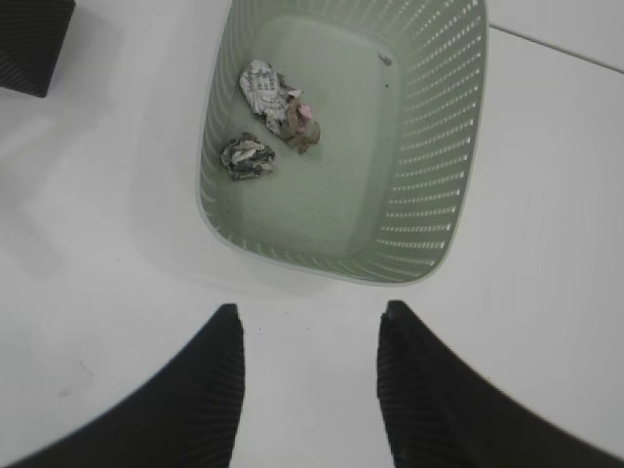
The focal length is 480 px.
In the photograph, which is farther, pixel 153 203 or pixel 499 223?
pixel 499 223

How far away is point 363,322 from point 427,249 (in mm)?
89

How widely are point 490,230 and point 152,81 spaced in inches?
11.06

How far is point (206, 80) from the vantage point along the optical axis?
0.345 m

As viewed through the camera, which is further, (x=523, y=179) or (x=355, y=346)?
(x=523, y=179)

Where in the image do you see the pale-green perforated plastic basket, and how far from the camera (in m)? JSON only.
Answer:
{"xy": [434, 165], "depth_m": 0.323}

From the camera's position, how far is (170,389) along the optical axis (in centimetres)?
8.0

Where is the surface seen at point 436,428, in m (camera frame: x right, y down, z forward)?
(0.019, 0.032, 0.073)

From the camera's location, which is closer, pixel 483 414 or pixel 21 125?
pixel 483 414

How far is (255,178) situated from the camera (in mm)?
341

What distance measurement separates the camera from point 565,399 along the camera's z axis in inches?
15.22

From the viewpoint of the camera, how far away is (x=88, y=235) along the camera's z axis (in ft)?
1.024

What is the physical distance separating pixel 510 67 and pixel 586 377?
0.265m

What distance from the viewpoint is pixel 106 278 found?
31.2 cm

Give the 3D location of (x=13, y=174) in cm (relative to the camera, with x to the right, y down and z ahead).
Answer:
(-19.0, -2.6, 30.5)

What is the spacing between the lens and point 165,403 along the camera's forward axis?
76 mm

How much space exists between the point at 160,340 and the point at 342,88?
8.82 inches

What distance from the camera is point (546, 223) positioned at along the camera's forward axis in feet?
1.317
